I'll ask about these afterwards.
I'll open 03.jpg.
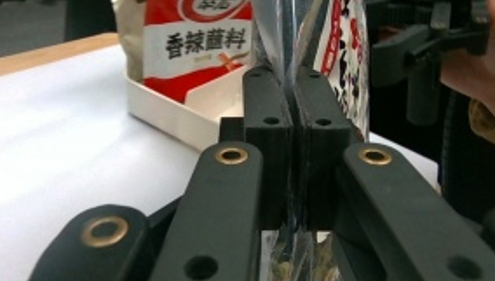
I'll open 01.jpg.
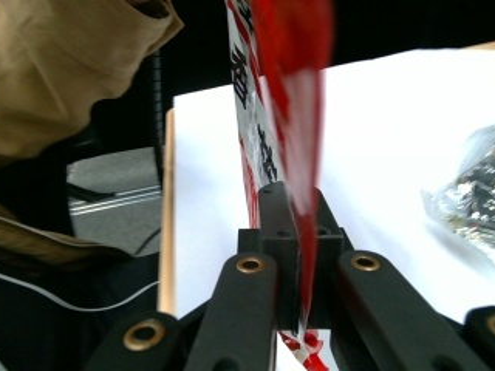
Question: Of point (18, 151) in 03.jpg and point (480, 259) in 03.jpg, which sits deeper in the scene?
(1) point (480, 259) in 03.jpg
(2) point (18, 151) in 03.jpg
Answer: (2)

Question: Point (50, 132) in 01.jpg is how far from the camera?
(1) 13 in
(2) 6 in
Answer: (1)

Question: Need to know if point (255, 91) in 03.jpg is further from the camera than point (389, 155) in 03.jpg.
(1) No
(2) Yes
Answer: (2)

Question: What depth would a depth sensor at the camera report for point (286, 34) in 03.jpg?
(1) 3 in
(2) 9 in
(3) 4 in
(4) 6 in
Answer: (3)

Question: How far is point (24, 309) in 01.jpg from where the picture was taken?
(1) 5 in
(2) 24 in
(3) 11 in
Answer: (3)

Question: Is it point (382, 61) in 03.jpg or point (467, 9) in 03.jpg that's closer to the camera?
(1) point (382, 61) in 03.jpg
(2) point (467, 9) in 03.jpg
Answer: (1)

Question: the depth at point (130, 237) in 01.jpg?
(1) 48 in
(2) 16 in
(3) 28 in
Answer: (1)

